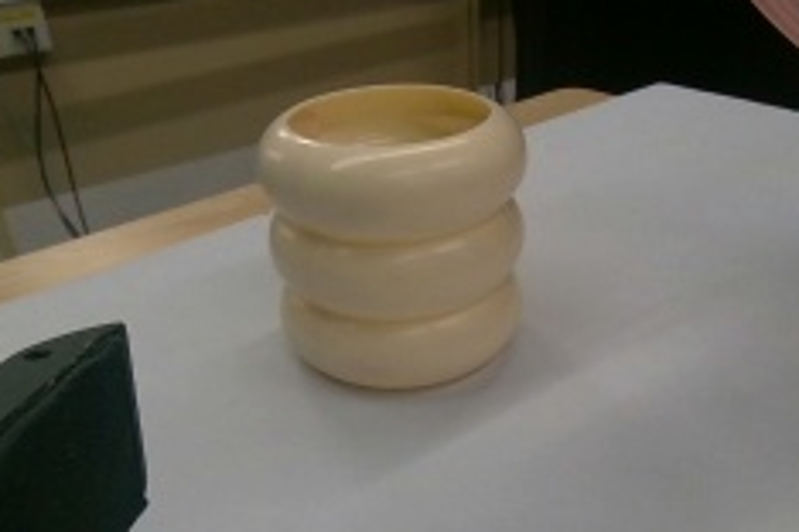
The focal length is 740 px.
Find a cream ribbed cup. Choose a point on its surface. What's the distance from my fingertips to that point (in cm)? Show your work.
Where the fingertips would meet: at (492, 350), depth: about 11.2 cm
Cream ribbed cup: at (394, 158), depth: about 24.8 cm
Ahead = object depth - fingertip depth = 24.8 - 11.2 = 13.6 cm
Right of the fingertips: about -2.1 cm
Down from the fingertips: about -6.2 cm
Total distance = sqrt(ahead^2 + right^2 + down^2) = sqrt(13.6^2 + (-2.1)^2 + (-6.2)^2) = 15.1 cm
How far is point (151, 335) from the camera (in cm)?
34.4
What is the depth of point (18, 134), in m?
1.390
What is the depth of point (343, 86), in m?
1.758
